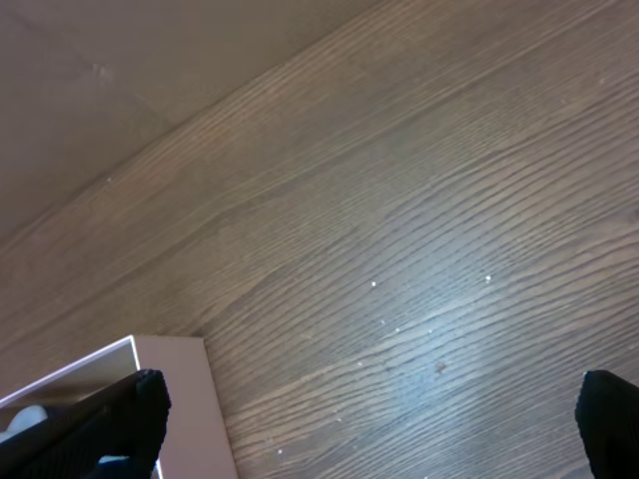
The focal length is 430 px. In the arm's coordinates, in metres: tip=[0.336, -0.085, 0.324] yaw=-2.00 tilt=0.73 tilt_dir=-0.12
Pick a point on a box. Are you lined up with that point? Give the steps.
Box: at (197, 458)
Spot straight below the gripper: (460, 362)
Offset right in the picture ~ -0.240 m
Offset up in the picture ~ -0.089 m
Picture right, in the arm's axes = (cos(yaw), sin(yaw)) = (cos(-2.00), sin(-2.00)) = (-0.416, -0.909)
Picture up, in the arm's axes = (-sin(yaw), cos(yaw)) = (0.909, -0.416)
Move = offset right * picture right + offset up * picture up = -0.240 * (-0.416, -0.909) + (-0.089) * (0.909, -0.416) = (0.019, 0.255) m
New position = tip + move = (0.336, -0.085) + (0.019, 0.255) = (0.355, 0.170) m
Length of the move = sqrt(0.019**2 + 0.255**2) = 0.256 m
Lined up (within 0.02 m)? 0.256 >= 0.02, so no
